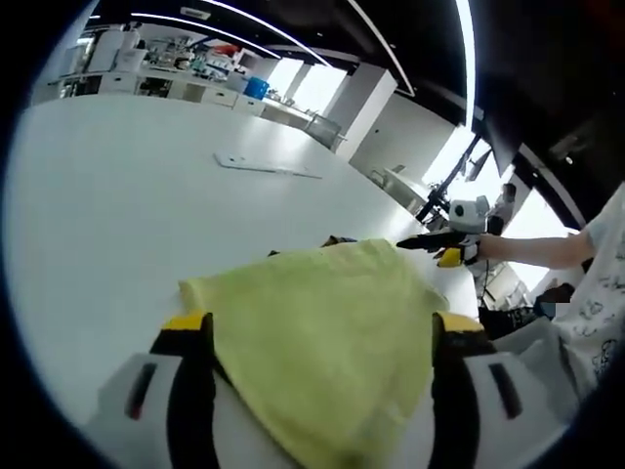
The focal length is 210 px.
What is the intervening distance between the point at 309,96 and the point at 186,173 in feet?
19.378

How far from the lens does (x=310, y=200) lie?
395 millimetres

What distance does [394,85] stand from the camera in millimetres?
3669

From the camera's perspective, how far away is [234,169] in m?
0.343

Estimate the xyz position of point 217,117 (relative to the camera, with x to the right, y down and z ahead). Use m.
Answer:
(-0.360, -0.387, 0.573)

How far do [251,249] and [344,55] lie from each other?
546.6cm

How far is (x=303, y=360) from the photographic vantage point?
0.465 ft

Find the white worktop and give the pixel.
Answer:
[117, 194]

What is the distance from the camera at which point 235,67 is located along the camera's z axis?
3552mm

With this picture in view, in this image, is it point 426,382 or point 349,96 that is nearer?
point 426,382

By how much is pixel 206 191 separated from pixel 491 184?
4753 millimetres

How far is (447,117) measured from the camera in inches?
146.16

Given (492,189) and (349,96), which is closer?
(492,189)

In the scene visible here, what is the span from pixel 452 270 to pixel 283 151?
64.1cm

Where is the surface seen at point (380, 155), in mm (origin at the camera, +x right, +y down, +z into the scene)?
(1481, -1834, 4768)

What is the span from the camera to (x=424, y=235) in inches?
15.12

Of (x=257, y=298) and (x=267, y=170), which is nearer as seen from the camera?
(x=257, y=298)

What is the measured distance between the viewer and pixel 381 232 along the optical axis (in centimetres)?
46.0
